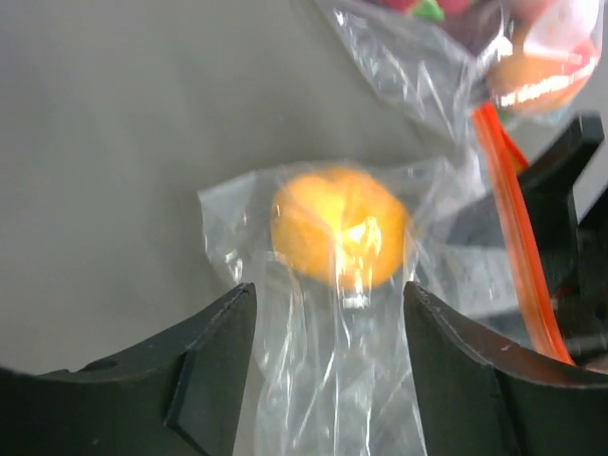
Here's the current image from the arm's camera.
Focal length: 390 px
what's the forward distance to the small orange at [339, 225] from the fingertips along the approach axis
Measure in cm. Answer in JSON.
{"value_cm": 5.6}
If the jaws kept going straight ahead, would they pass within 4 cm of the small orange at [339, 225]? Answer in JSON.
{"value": true}
